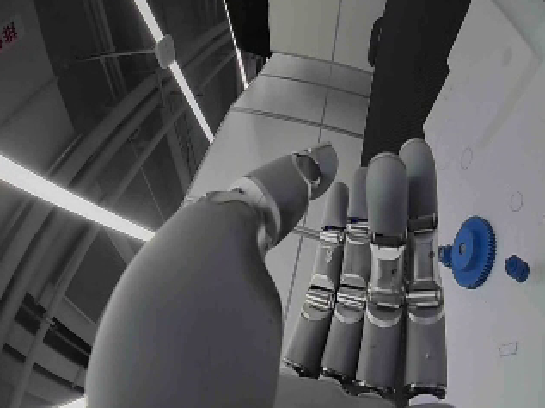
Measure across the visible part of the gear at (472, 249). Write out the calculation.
Actual size ≈ 5.6 cm
Edges: (472, 217), (472, 288)
Size in pixels = 288 - 217 = 71 px
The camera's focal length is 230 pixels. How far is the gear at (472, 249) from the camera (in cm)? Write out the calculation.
Distance from the camera = focal length × actual size / size in pixels = 230 × 5.6 / 71 = 18.1 cm
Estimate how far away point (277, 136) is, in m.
1.81
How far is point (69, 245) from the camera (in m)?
1.62
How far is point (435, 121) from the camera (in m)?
0.30
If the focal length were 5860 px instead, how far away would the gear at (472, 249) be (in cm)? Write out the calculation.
Distance from the camera = focal length × actual size / size in pixels = 5860 × 5.6 / 71 = 462.2 cm
